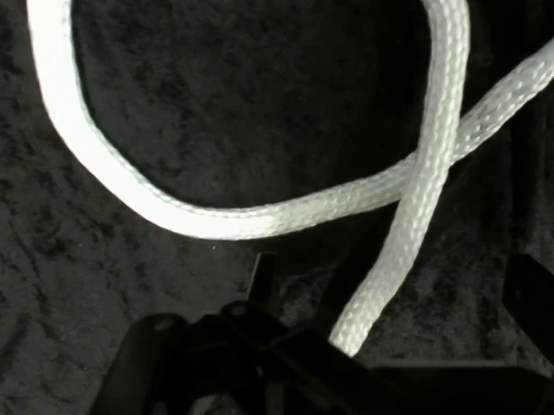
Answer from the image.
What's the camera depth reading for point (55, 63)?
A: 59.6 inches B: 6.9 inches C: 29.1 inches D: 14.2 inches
B
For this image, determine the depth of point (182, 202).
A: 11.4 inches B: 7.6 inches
B
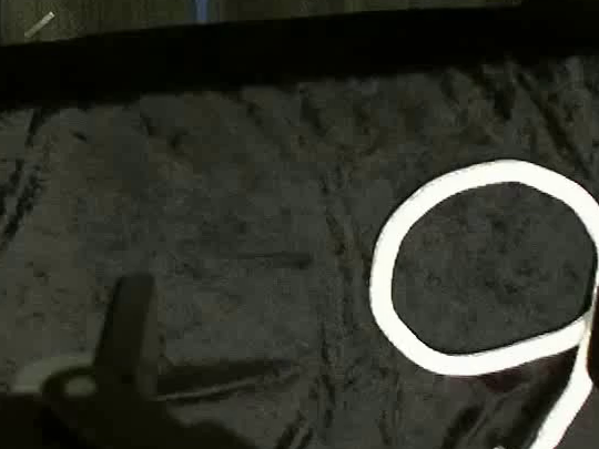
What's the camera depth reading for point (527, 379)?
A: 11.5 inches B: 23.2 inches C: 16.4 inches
B
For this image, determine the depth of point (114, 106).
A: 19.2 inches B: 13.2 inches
A
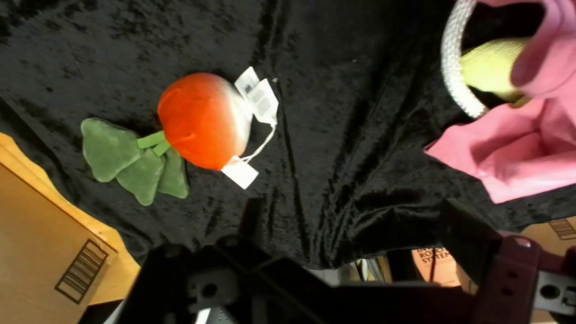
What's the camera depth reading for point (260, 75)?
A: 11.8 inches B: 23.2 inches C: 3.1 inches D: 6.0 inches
A
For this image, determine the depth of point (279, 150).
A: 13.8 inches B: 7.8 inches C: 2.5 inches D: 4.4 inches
A
